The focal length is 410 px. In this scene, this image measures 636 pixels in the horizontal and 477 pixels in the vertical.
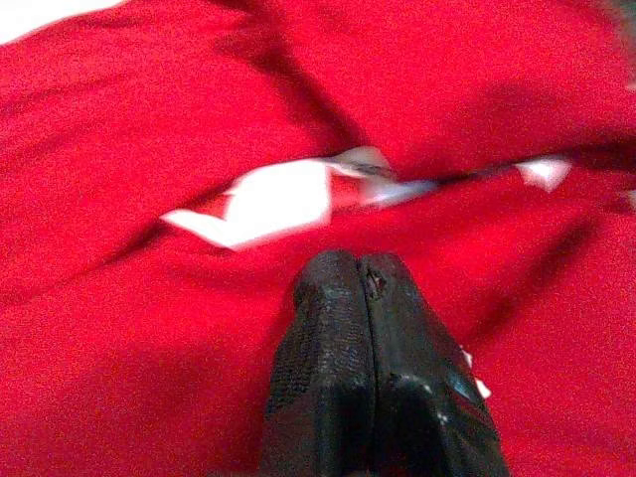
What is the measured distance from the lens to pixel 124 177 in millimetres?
110

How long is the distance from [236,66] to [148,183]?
49mm

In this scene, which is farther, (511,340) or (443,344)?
(511,340)

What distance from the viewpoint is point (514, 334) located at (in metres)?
0.099

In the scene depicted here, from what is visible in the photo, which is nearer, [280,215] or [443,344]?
[443,344]

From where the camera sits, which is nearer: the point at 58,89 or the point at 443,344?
the point at 443,344

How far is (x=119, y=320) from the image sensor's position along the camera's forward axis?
0.302 feet

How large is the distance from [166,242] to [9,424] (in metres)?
0.048

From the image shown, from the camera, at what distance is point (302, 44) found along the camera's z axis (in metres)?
0.115

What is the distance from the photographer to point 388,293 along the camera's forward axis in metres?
0.072

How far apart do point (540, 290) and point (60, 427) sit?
0.116 m

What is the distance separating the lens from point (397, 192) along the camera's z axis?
10.8 centimetres

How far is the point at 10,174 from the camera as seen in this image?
11.1 cm

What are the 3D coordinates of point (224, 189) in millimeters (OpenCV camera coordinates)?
(-26, -14, 108)

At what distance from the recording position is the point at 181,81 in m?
0.126

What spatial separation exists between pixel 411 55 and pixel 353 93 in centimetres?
1.8

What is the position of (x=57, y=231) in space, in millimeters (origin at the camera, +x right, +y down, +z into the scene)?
(-69, -2, 104)
